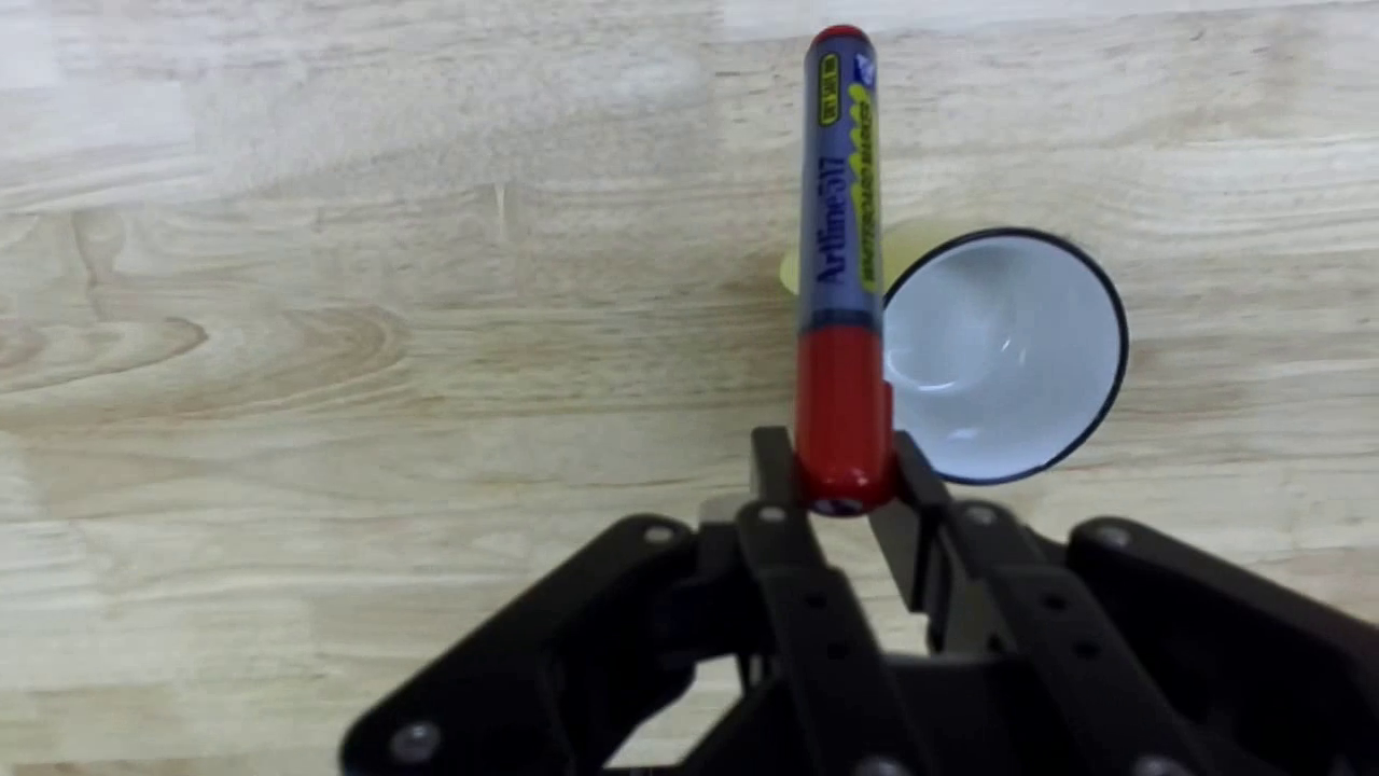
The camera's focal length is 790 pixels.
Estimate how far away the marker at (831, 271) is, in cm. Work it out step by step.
Actual span ~ 1.7 cm
Endpoints: (801, 271), (881, 271)
Apparent span = 881 - 801 = 80 px
Depth = focal length * actual span / apparent span = 790 * 1.7 / 80 = 16.8 cm
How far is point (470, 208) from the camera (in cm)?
35.6
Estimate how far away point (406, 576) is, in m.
0.42
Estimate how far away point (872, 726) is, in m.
0.07
